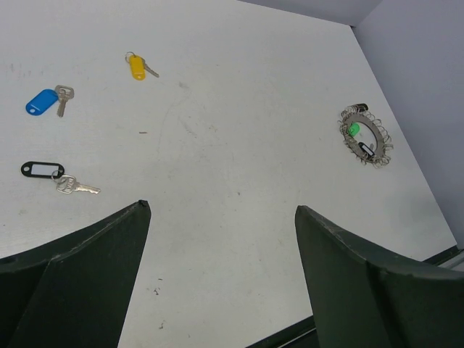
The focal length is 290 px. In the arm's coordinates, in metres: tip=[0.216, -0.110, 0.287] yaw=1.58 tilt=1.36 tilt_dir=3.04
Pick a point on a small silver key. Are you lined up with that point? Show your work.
Small silver key: at (67, 184)
Going straight down, the gripper lands at: (137, 270)
Offset right in the image: about -0.107 m
Offset up in the image: about 0.102 m
Image right, in the arm's axes = (cos(yaw), sin(yaw)) = (cos(1.58), sin(1.58)) = (-0.009, 1.000)
Image up, in the arm's axes = (-sin(yaw), cos(yaw)) = (-1.000, -0.009)
Move = offset right * image right + offset up * image up = -0.107 * (-0.009, 1.000) + 0.102 * (-1.000, -0.009) = (-0.101, -0.108) m
Target = tip + move = (0.216, -0.110) + (-0.101, -0.108) = (0.115, -0.218) m
Length of the move = sqrt((-0.101)^2 + (-0.108)^2) = 0.148 m
Lined up (within 0.02 m)? 0.148 >= 0.02, so no
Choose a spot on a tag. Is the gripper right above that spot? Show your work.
Tag: at (47, 97)
Going straight down, the gripper lands at: (137, 270)
Offset right in the image: about -0.161 m
Offset up in the image: about 0.225 m
Image right, in the arm's axes = (cos(yaw), sin(yaw)) = (cos(1.58), sin(1.58)) = (-0.009, 1.000)
Image up, in the arm's axes = (-sin(yaw), cos(yaw)) = (-1.000, -0.009)
Move = offset right * image right + offset up * image up = -0.161 * (-0.009, 1.000) + 0.225 * (-1.000, -0.009) = (-0.224, -0.163) m
Target = tip + move = (0.216, -0.110) + (-0.224, -0.163) = (-0.008, -0.273) m
Length of the move = sqrt((-0.224)^2 + (-0.163)^2) = 0.277 m
Lined up (within 0.02 m)? 0.277 >= 0.02, so no
